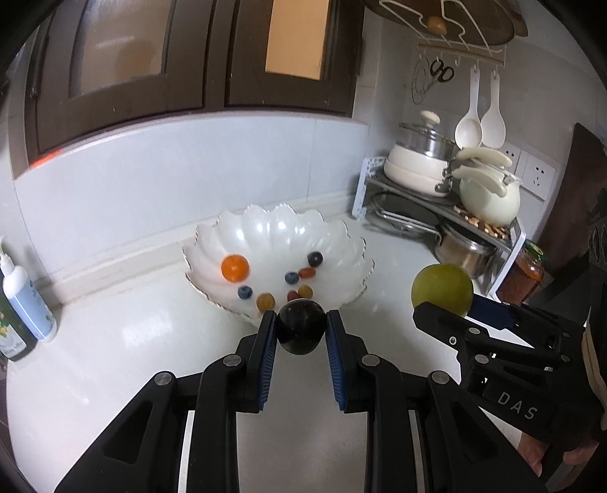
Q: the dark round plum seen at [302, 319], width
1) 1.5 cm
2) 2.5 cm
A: 2)
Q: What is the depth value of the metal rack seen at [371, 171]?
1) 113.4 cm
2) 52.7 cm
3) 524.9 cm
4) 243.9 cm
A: 2)
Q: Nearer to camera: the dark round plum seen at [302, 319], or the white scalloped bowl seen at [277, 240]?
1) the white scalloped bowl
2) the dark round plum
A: 2)
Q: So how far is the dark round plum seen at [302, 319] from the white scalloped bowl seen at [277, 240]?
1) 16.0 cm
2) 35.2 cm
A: 2)
